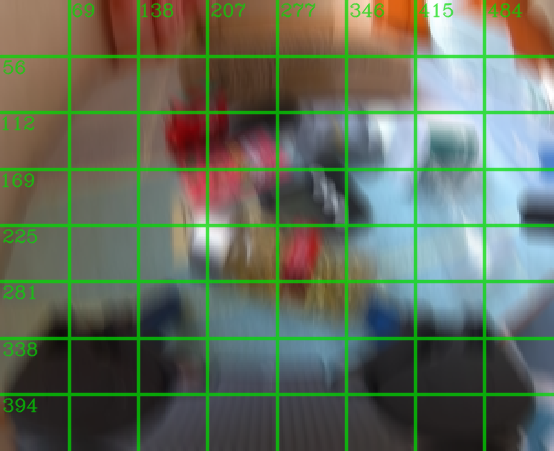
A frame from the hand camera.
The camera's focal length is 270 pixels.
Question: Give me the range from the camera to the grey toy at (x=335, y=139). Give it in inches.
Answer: 7.5

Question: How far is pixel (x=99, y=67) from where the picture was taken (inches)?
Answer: 14.9

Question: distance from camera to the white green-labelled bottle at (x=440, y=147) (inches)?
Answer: 6.6

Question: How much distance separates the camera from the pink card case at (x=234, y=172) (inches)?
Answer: 7.8

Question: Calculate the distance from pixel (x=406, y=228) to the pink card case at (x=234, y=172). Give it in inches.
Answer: 5.3

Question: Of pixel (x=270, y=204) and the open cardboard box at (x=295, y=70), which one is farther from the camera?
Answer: open cardboard box at (x=295, y=70)

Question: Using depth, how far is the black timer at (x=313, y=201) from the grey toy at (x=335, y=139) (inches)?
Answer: 2.0

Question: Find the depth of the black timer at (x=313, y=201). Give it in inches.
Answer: 7.3

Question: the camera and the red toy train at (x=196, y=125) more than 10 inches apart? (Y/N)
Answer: N

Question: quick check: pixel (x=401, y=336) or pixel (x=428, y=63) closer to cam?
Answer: pixel (x=401, y=336)

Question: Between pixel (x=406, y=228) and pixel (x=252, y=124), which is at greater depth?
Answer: pixel (x=252, y=124)

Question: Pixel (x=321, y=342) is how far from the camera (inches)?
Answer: 5.4

